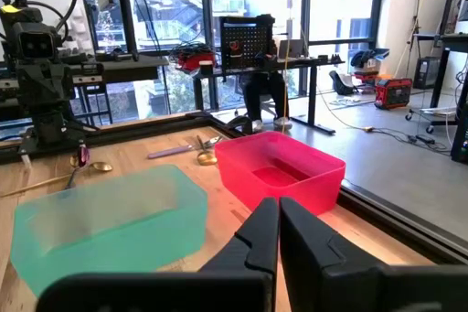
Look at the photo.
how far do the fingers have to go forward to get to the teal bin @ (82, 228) approx. 215 mm
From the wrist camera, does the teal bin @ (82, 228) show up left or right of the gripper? left
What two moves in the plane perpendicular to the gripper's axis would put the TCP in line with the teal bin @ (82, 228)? left 216 mm; down 151 mm
